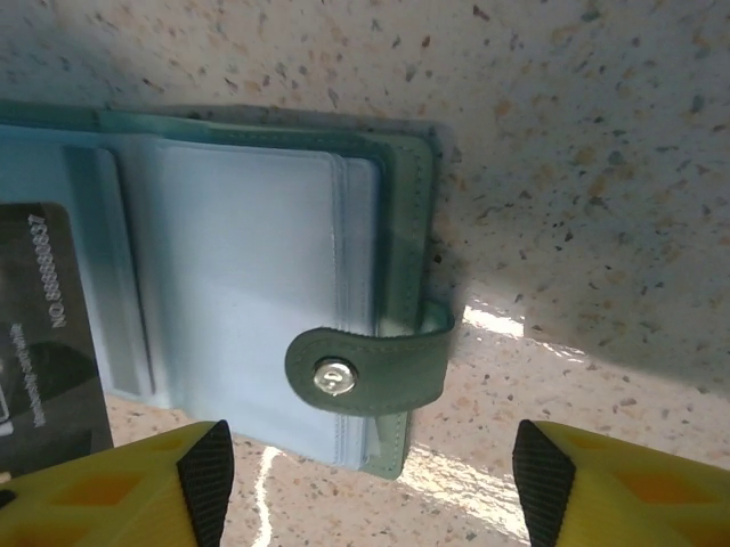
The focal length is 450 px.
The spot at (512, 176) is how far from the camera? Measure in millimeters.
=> 100 millimeters
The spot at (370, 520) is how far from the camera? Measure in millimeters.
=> 157 millimeters
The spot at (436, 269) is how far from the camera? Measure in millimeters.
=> 115 millimeters
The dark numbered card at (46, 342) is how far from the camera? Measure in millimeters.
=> 104 millimeters
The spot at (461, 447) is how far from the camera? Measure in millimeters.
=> 132 millimeters
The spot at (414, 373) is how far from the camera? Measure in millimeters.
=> 100 millimeters
